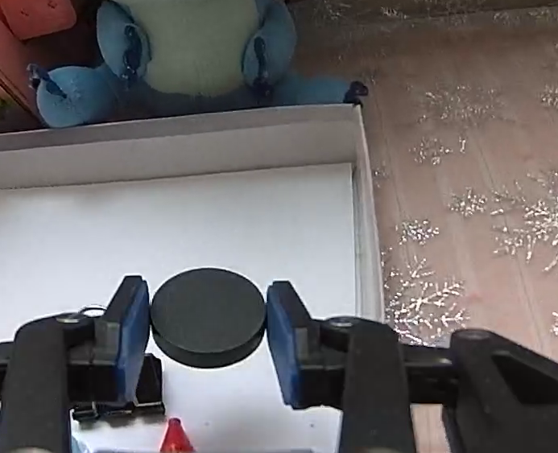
Input: Under 0.5 meters from the camera, the spot at pixel x=84, y=292?
A: No
B: Yes
Output: B
Input: Let me know the depth of the spot at pixel x=151, y=256.
A: 0.138 meters
B: 0.252 meters
C: 0.459 meters
Output: B
Input: I'd like the distance from the camera to the spot at pixel x=128, y=92.
A: 0.035 meters
B: 0.274 meters
C: 0.138 meters
D: 0.070 meters
Output: B
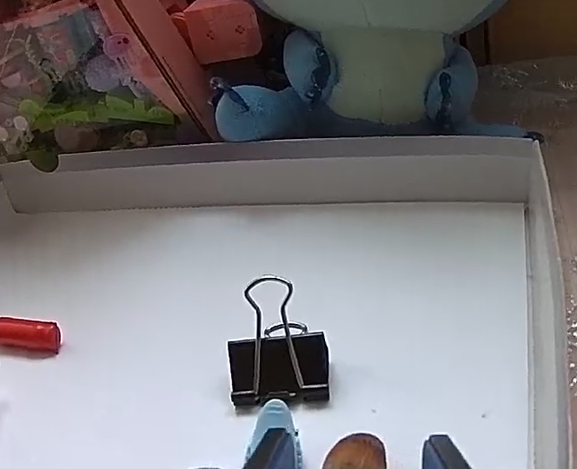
Input: Under 0.45 meters from the camera, the spot at pixel x=504, y=420?
A: No
B: Yes
Output: B
Input: Let me know the depth of the spot at pixel x=196, y=412.
A: 0.217 meters
B: 0.103 meters
Output: A
Input: I'd like the distance from the camera to the spot at pixel x=527, y=0.
A: 0.354 meters
B: 0.561 meters
C: 1.406 meters
D: 0.888 meters
Output: A
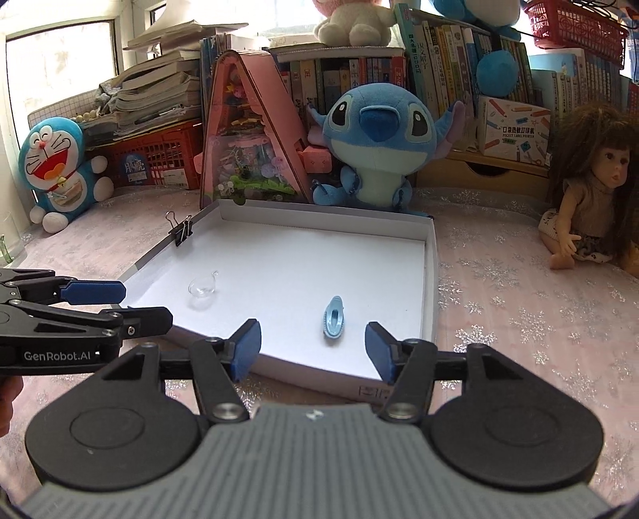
Input: Under 0.2 meters from the camera, the spot at pixel x=309, y=163?
A: Yes
B: No
Output: B
Input: Let me know the depth of the spot at pixel x=315, y=27.
A: 0.317 meters
B: 0.217 meters
C: 0.461 meters
Output: C
Input: I'd like the distance from the camera to the spot at pixel x=220, y=87.
A: 0.813 meters
B: 0.520 meters
C: 0.213 meters
D: 0.333 meters
Output: D
